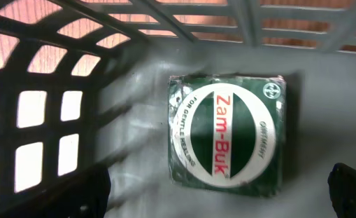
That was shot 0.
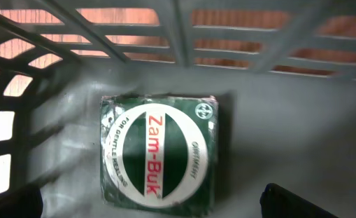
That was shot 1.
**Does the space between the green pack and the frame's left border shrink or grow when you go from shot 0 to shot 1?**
Shrink

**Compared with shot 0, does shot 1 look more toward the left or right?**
Right

